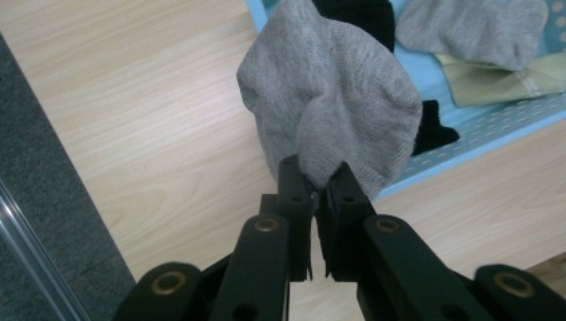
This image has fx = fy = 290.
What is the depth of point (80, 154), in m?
0.288
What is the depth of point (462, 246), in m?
0.328
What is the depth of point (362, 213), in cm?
7.9
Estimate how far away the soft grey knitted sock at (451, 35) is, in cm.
26.5
